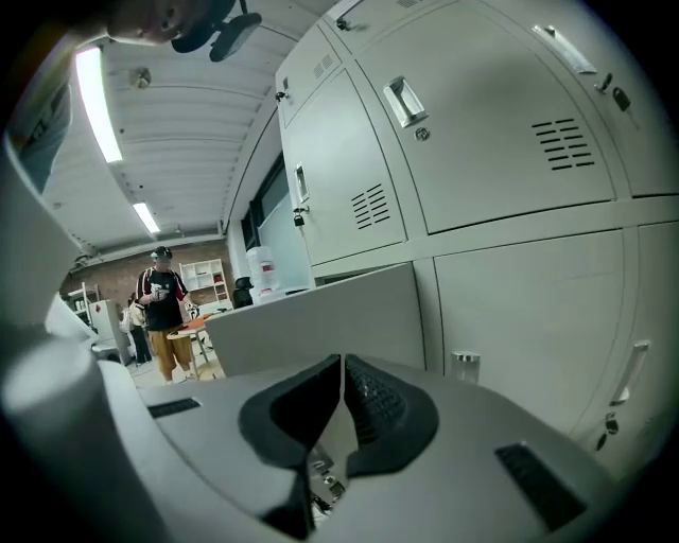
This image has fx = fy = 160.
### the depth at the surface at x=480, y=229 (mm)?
150

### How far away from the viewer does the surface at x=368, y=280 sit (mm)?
179

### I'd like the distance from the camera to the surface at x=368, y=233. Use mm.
266

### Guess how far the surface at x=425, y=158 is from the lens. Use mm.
172

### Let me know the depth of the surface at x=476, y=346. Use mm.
170

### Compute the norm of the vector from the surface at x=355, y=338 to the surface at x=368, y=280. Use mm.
66

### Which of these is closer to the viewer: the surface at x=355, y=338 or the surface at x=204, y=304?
surface at x=355, y=338

